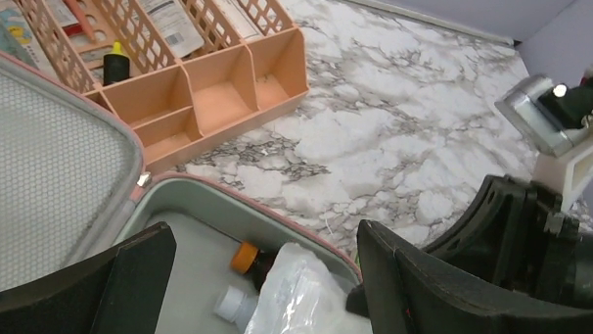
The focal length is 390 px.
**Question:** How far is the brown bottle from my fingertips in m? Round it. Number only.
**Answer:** 0.23

